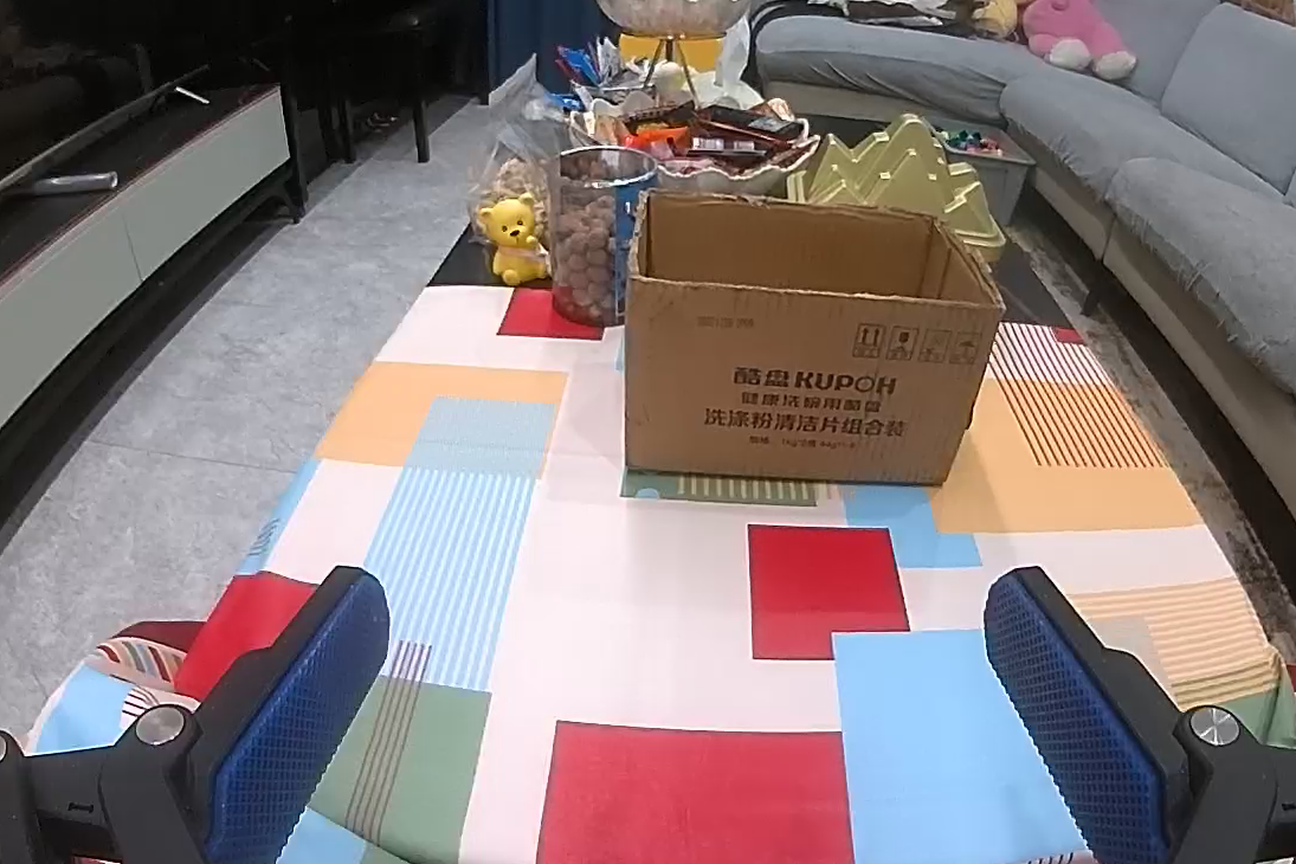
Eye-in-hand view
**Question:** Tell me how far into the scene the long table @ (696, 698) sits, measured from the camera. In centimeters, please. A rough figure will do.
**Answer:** about 36 centimetres

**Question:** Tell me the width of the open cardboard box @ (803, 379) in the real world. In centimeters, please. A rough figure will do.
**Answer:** about 23 centimetres

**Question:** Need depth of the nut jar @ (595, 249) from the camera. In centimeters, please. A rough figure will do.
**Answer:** about 61 centimetres

